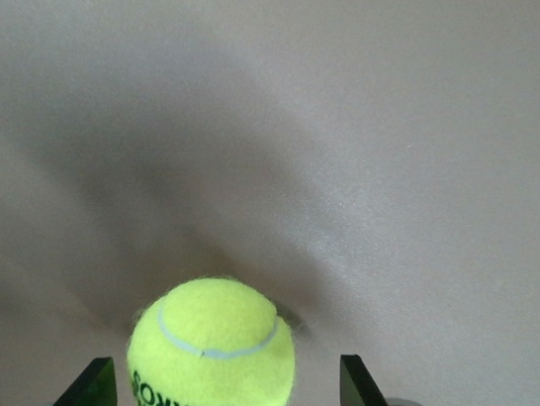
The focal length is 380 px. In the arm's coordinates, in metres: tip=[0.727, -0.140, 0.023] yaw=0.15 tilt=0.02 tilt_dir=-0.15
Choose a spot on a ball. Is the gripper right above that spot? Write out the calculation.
Ball: at (212, 364)
Spot straight below the gripper: (228, 374)
Gap right in the picture ≈ -0.004 m
Gap up in the picture ≈ 0.023 m
Picture right, in the arm's axes = (cos(yaw), sin(yaw)) = (cos(0.15), sin(0.15)) = (0.989, 0.149)
Picture up, in the arm's axes = (-sin(yaw), cos(yaw)) = (-0.149, 0.989)
Move = gap right × picture right + gap up × picture up = -0.004 × (0.989, 0.149) + 0.023 × (-0.149, 0.989) = (-0.007, 0.022) m
Target = tip + move = (0.727, -0.140) + (-0.007, 0.022) = (0.720, -0.118) m
Distance to move = √((-0.007)² + 0.022²) = 0.023 m
Lined up (within 0.02 m)? 0.023 ≥ 0.02, so no
